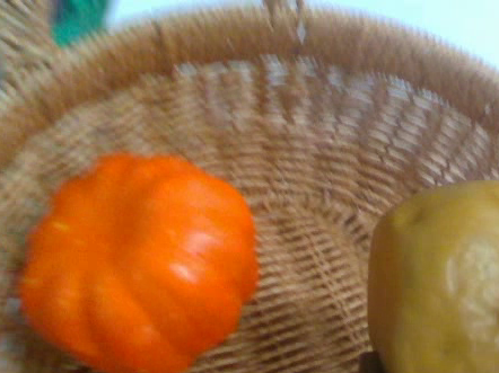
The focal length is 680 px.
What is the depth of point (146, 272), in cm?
22.6
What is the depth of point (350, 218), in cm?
31.3
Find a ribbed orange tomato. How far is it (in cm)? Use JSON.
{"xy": [140, 273], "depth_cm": 22.6}
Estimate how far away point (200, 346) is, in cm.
24.3
